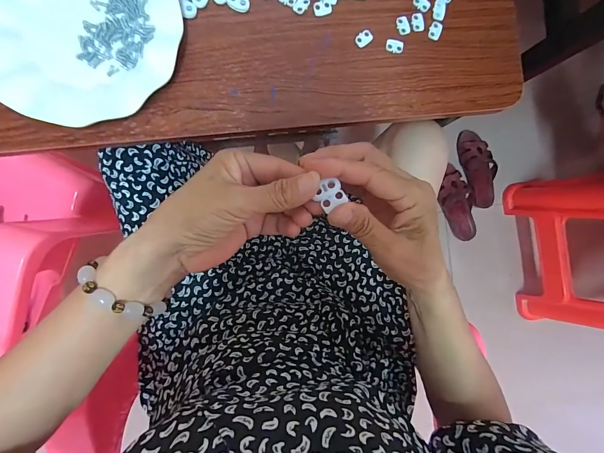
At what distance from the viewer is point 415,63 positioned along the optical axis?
349 millimetres

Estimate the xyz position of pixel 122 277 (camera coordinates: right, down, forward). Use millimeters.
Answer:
(-121, 34, 214)

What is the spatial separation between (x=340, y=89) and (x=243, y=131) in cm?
11.4

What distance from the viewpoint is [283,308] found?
0.406 metres

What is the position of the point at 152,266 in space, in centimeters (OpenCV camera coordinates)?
(-10.1, 2.7, 21.4)

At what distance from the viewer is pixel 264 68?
0.332 m

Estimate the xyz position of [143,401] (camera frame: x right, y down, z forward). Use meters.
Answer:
(-0.221, 0.244, 0.443)

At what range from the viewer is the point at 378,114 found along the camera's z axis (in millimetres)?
347

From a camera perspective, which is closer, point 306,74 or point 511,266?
point 306,74

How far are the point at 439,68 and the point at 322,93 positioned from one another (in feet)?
0.447

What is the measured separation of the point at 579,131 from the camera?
1.160m

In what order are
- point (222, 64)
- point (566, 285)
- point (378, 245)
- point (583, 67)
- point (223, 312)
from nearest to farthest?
point (378, 245) < point (222, 64) < point (223, 312) < point (566, 285) < point (583, 67)

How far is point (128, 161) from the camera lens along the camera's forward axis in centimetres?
40.1

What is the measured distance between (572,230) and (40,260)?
139.6 cm

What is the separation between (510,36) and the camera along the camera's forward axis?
36.0cm

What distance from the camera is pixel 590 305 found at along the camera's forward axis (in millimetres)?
842

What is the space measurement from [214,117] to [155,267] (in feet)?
0.594

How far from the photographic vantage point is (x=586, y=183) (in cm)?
77.4

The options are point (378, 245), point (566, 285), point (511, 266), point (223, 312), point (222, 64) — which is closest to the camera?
point (378, 245)

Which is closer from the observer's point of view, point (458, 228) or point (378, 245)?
point (378, 245)

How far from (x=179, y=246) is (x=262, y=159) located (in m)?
0.085

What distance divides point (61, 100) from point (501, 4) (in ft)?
1.552

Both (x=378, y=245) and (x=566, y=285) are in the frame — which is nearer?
(x=378, y=245)
